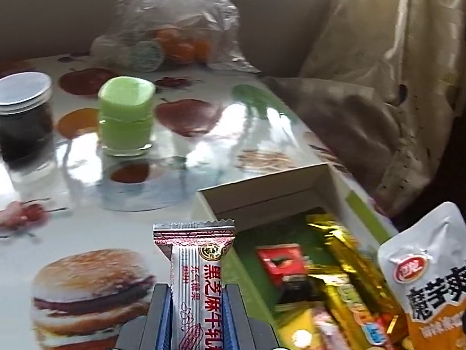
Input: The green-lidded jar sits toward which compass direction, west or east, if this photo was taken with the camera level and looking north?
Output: west
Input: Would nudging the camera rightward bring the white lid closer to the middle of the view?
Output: no
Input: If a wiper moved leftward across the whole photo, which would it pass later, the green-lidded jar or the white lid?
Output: the white lid
